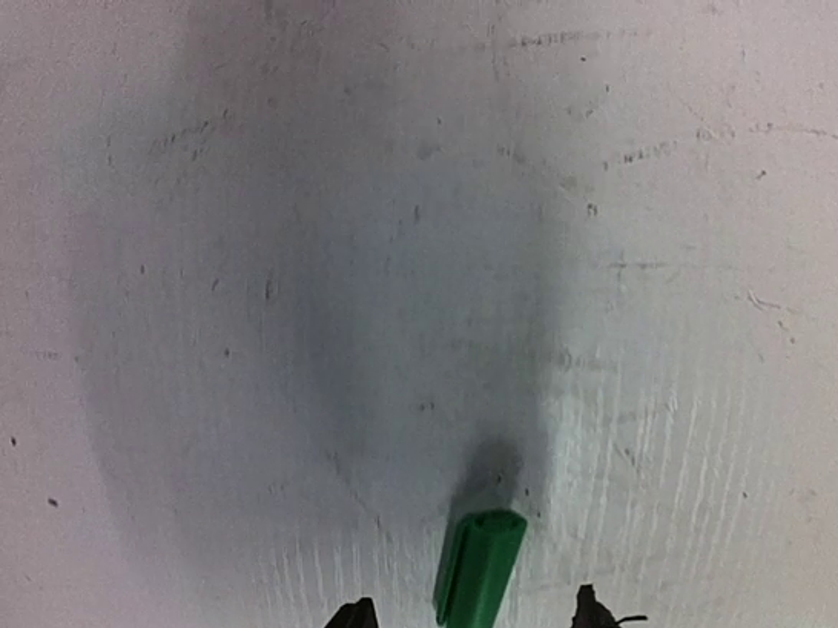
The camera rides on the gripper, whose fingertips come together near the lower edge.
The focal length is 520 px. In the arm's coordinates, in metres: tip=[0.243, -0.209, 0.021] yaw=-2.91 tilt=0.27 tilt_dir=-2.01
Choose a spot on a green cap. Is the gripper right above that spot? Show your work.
Green cap: pixel (485, 545)
Spot straight below the gripper: (466, 574)
Gap right in the picture ≈ 0.004 m
Gap up in the picture ≈ 0.007 m
Picture right, in the arm's axes = (cos(yaw), sin(yaw)) = (cos(-2.91), sin(-2.91)) = (-0.973, -0.230)
Picture up, in the arm's axes = (-sin(yaw), cos(yaw)) = (0.230, -0.973)
Move = gap right * picture right + gap up * picture up = 0.004 * (-0.973, -0.230) + 0.007 * (0.230, -0.973) = (-0.002, -0.008) m
Target = tip + move = (0.243, -0.209) + (-0.002, -0.008) = (0.241, -0.217) m
Length of the move = sqrt((-0.002)^2 + (-0.008)^2) = 0.008 m
Lined up (within 0.02 m)? 0.008 < 0.02, so yes
